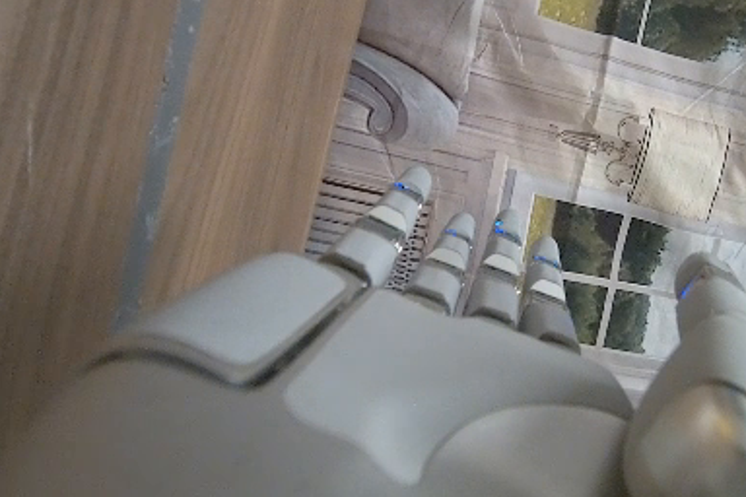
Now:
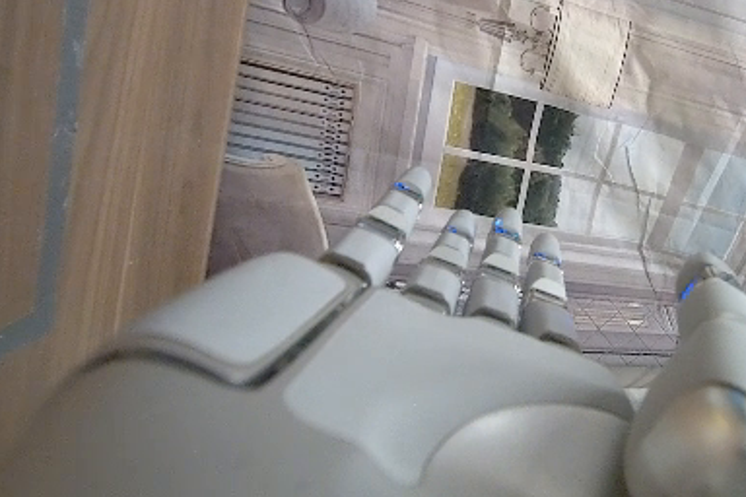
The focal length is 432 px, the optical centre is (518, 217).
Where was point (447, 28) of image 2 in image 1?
[529, 141]
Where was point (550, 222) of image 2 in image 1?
[638, 347]
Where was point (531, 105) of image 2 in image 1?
[616, 218]
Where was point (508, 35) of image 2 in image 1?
[592, 147]
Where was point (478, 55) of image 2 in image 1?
[561, 167]
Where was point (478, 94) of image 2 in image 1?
[559, 207]
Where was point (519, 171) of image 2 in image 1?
[602, 290]
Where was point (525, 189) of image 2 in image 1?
[609, 309]
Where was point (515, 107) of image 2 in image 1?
[599, 221]
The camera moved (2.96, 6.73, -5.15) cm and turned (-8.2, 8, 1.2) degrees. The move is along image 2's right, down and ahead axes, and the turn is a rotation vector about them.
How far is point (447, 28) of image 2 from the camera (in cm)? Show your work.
In image 1: (529, 141)
Lens distortion: small, but non-square pixels can throw off triangulation
Depth ≈ 56.4 cm
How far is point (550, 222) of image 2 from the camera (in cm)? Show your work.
In image 1: (638, 347)
Lens distortion: small, but non-square pixels can throw off triangulation
Depth ≈ 67.0 cm
